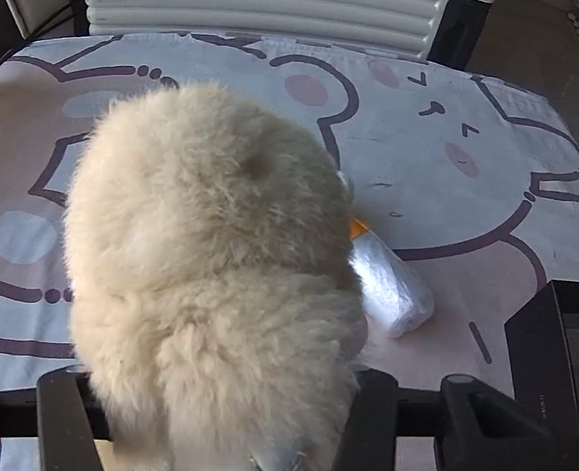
Depth estimate for the surface at (413,167), please.
445 millimetres
Tell me the distance between the surface at (369,118) and the surface at (486,294).
213 millimetres
Compare the depth of the surface at (454,40) and the surface at (437,232). Which is farther?
The surface at (454,40)
